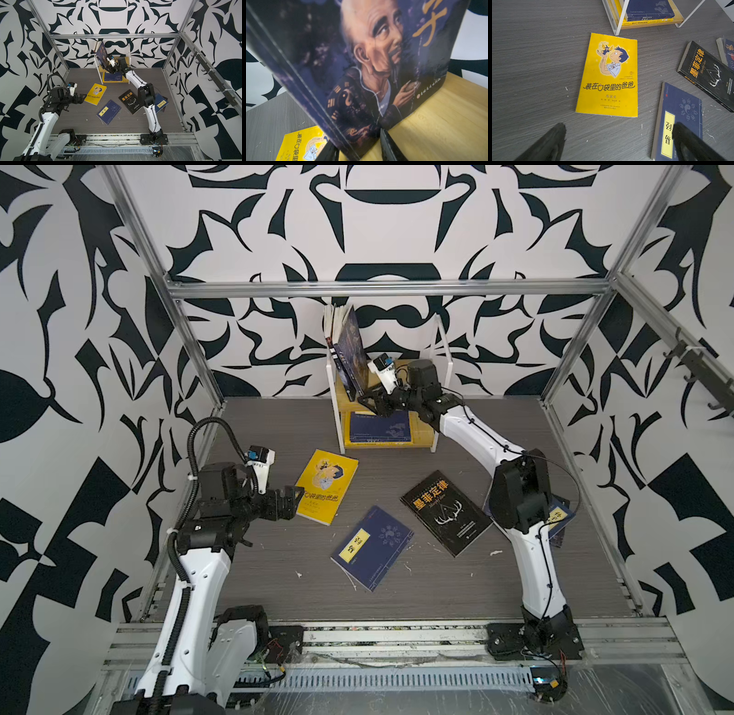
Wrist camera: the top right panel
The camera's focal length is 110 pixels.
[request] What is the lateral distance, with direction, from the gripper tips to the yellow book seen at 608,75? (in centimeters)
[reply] Left 2.3 centimeters.
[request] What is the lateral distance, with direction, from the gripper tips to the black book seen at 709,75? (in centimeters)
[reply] Right 31.7 centimeters.
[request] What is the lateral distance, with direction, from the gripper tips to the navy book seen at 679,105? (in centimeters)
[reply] Right 17.8 centimeters.
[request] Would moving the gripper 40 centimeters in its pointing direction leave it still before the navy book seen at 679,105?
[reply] Nope.
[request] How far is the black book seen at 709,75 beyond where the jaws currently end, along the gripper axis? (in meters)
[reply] 0.267 meters.
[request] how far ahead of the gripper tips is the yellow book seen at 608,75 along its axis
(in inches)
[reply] 7.8 inches.
